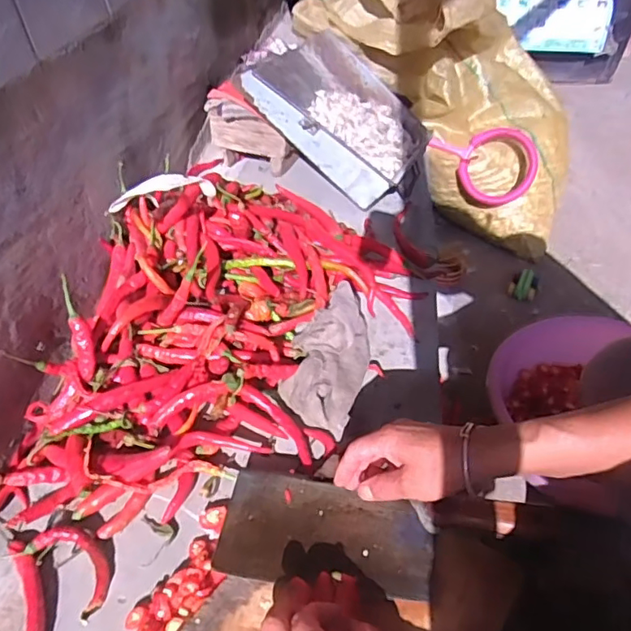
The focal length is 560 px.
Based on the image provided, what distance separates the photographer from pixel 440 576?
471mm

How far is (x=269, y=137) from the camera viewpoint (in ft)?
3.456

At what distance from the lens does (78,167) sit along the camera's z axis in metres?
0.720

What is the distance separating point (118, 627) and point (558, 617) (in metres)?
0.528

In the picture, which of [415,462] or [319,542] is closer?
[415,462]

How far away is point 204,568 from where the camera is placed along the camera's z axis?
19.33 inches

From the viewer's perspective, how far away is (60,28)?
68.0 centimetres

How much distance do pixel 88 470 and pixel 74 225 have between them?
330mm

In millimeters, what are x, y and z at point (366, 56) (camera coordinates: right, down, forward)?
(108, -555, 1219)

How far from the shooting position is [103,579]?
1.613 ft

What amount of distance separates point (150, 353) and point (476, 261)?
0.862m

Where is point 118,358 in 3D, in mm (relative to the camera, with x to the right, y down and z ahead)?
(-234, 52, 651)

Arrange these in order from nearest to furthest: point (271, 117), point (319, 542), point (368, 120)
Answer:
point (319, 542) → point (271, 117) → point (368, 120)

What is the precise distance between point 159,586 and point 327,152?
0.720m

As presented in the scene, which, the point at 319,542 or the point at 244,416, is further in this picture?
the point at 244,416

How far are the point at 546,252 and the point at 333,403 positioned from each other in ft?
2.998

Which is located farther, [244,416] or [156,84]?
[156,84]

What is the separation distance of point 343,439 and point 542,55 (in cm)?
211.2

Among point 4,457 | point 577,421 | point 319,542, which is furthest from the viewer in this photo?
point 4,457

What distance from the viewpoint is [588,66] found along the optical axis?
2.335 metres

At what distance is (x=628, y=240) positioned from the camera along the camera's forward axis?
4.482 ft

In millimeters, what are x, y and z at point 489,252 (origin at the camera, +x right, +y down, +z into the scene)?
(411, -147, 1332)

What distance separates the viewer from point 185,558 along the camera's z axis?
1.682 feet
